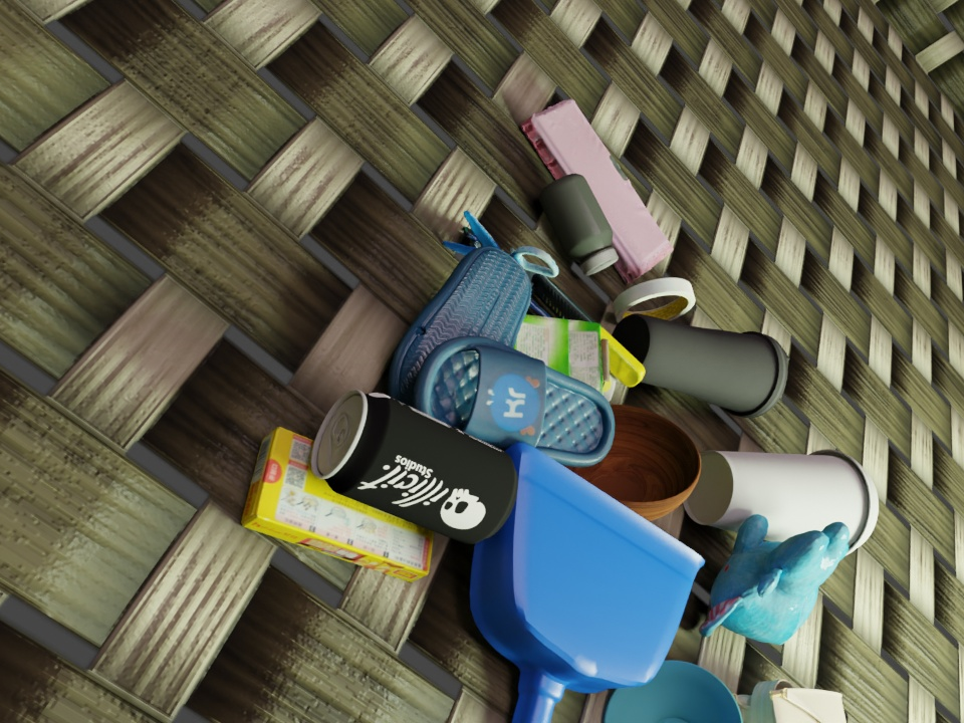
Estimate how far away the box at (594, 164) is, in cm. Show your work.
Edge pixels: (543, 109), (652, 267)
Physical size across the view ~ 23.6 cm
Size in pixels = sqrt((652 - 543)**2 + (267 - 109)**2) = 192 px
Focal length ~ 920 px
Depth = focal length * physical size / size in pixels = 920 * 23.6 / 192 = 113.1 cm
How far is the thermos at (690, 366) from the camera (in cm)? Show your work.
Edge pixels: (612, 334), (789, 361)
Physical size across the view ~ 20.9 cm
Size in pixels = sqrt((789 - 612)**2 + (361 - 334)**2) = 179 px
Depth = focal length * physical size / size in pixels = 920 * 20.9 / 179 = 107.4 cm
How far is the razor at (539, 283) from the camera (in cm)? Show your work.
Edge pixels: (469, 226), (551, 316)
Physical size across the view ~ 12.7 cm
Size in pixels = sqrt((551 - 469)**2 + (316 - 226)**2) = 122 px
Depth = focal length * physical size / size in pixels = 920 * 12.7 / 122 = 95.8 cm
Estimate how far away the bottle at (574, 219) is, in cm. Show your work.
Edge pixels: (555, 180), (601, 271)
Physical size across the view ~ 11.7 cm
Size in pixels = sqrt((601 - 555)**2 + (271 - 180)**2) = 102 px
Depth = focal length * physical size / size in pixels = 920 * 11.7 / 102 = 105.5 cm
